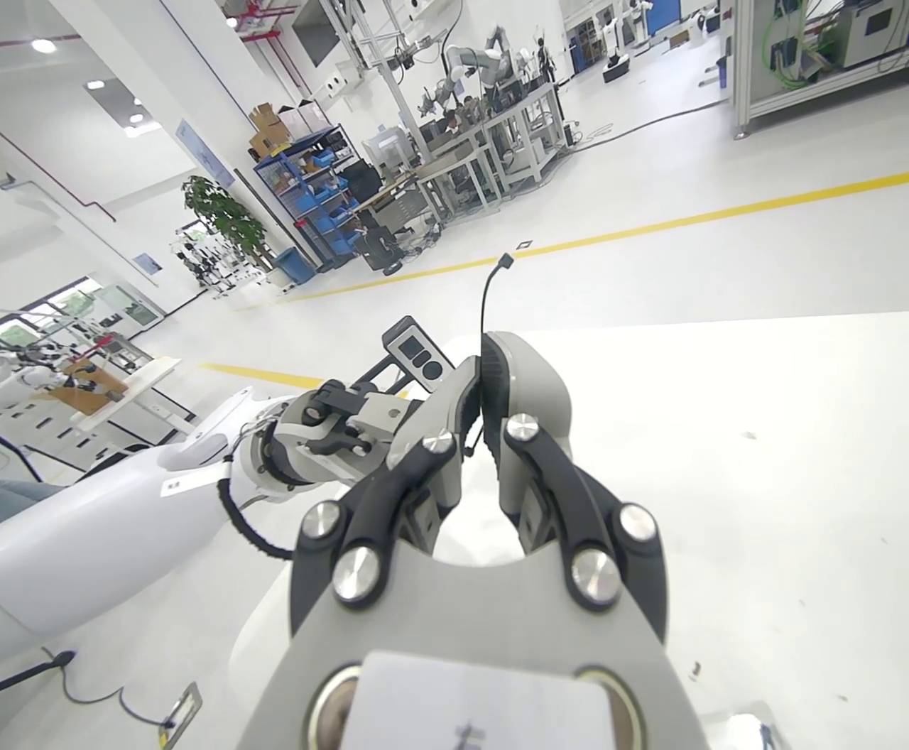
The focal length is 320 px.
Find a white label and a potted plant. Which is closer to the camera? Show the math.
White label: pixel (408, 702), depth ≈ 4.4 cm
Potted plant: pixel (207, 199), depth ≈ 436.0 cm
Comparison: 4.4 < 436.0
Answer: white label
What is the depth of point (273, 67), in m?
5.38
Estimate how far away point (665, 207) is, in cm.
215.8
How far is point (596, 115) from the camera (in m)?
4.42
